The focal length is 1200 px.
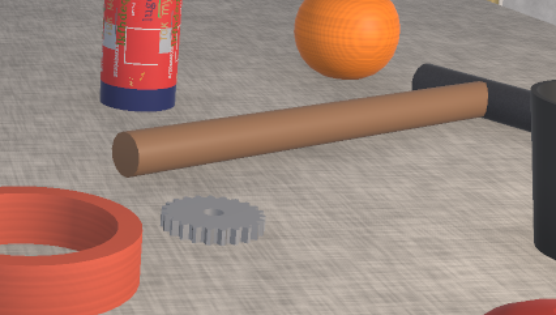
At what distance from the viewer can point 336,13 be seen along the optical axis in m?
0.89

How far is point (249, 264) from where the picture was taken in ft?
1.77

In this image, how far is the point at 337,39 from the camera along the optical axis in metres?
0.89

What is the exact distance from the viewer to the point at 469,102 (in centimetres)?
81.4

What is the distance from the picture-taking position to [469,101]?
32.05 inches

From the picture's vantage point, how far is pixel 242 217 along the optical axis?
0.57 meters

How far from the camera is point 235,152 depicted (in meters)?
0.68

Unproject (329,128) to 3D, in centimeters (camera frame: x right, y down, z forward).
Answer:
(3.1, -1.7, 72.5)

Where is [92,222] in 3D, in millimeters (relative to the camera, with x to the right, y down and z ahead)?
(-82, 29, 527)

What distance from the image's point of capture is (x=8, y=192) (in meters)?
0.53

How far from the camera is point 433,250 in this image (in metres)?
0.58
